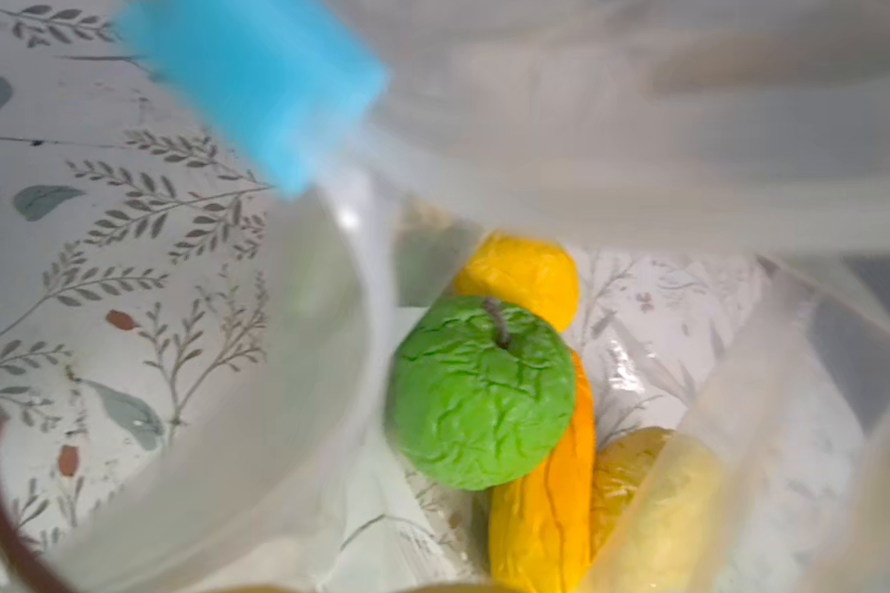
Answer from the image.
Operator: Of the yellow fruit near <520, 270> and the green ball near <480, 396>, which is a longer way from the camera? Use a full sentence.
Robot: Of the pair the yellow fruit near <520, 270> and the green ball near <480, 396>, the one farther out is the yellow fruit.
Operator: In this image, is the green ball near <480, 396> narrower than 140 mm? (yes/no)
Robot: Yes
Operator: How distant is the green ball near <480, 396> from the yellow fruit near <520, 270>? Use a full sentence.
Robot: Going straight from the yellow fruit near <520, 270> to the green ball near <480, 396> covers 71 mm.
